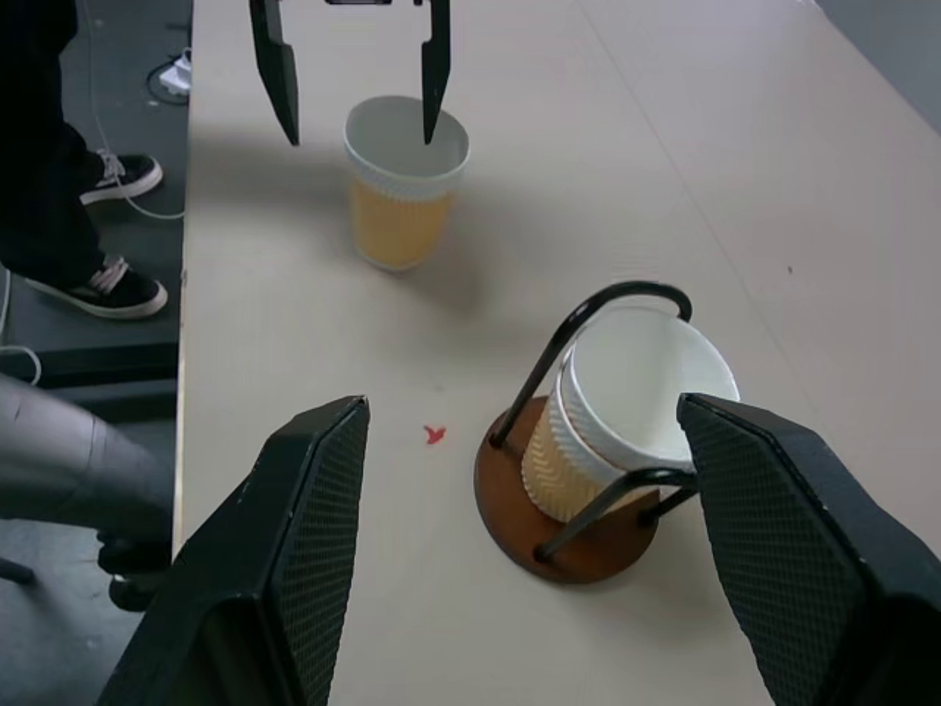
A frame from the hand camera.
What does the paper cup @ (390, 227) measure across? In millimetres, please. Digits only.
57
Determine the length of the paper cup @ (390, 227). In millimetres, please. Digits only.
101
Which is closest to the camera between the paper cup @ (390, 227) and the holder @ (590, 547)?
holder
